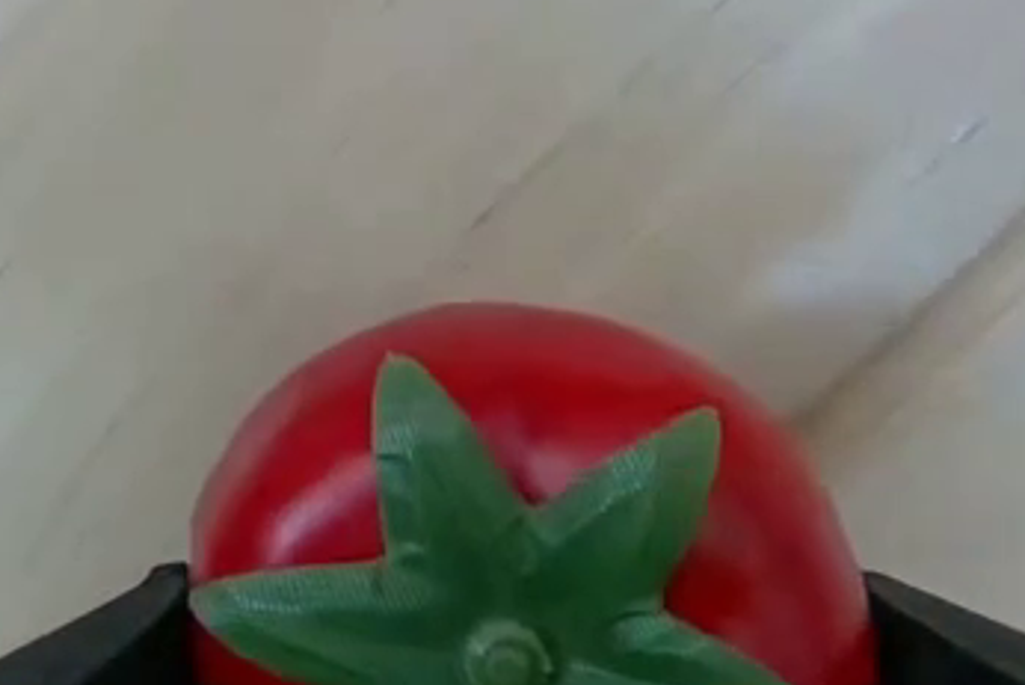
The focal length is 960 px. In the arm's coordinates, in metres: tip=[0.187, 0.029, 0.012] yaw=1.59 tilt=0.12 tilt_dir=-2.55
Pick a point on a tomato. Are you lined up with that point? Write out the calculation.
Tomato: at (534, 627)
Spot straight below the gripper: (520, 609)
Offset right in the image ≈ 0.000 m
Offset up in the image ≈ 0.013 m
Image right, in the arm's axes = (cos(yaw), sin(yaw)) = (cos(1.59), sin(1.59)) = (-0.019, 1.000)
Image up, in the arm's axes = (-sin(yaw), cos(yaw)) = (-1.000, -0.019)
Move = offset right × image right + offset up × image up = 0.000 × (-0.019, 1.000) + 0.013 × (-1.000, -0.019) = (-0.013, 0.000) m
Target = tip + move = (0.187, 0.029) + (-0.013, 0.000) = (0.174, 0.029) m
Length of the move = √((-0.013)² + 0.000²) = 0.013 m
Lined up (within 0.02 m)? 0.013 < 0.02, so yes
